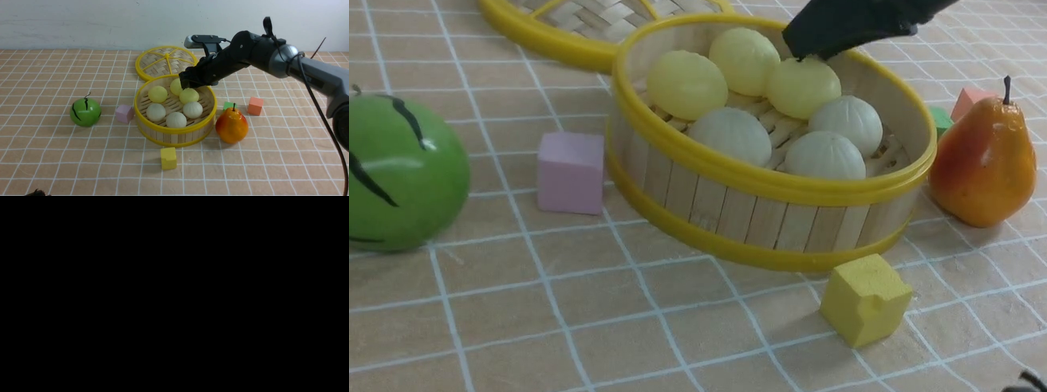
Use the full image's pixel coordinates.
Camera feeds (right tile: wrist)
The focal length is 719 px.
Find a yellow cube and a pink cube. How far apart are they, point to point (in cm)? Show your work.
Yellow cube: pixel (866, 299), depth ≈ 39.0 cm
Pink cube: pixel (570, 173), depth ≈ 41.1 cm
Offset in the image plane ≈ 18.1 cm
Depth offset = 41.1 − 39.0 = 2.1 cm
Distance = √(offset in the image plane² + depth offset²) = √(18.1² + 2.1²) = 18.2 cm
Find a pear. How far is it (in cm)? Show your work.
Location: (981, 163)
Edge pixels: (938, 205), (1028, 130)
Span in the image = √((1028 − 938)² + (205 − 130)²) = 117 px
Physical span ≈ 8.1 cm
Depth = focal length × physical span / span in the image = 719 × 8.1 / 117 = 49.8 cm
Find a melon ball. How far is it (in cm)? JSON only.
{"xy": [379, 173], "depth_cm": 32.4}
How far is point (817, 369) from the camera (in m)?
0.388
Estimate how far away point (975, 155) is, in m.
0.500
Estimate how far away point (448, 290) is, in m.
0.360
